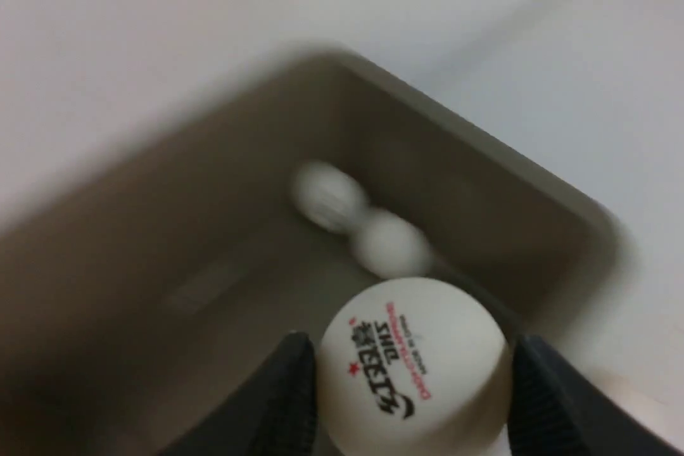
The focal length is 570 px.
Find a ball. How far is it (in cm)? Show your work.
Location: (415, 366)
Edge pixels: (316, 366), (511, 366)
Apparent span = 511 - 316 = 195 px
Real span: about 3.8 cm
Depth = focal length * real span / apparent span = 570 * 3.8 / 195 = 11.1 cm
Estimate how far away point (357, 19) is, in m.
0.411
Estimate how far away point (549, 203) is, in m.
0.302
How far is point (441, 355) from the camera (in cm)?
10.4
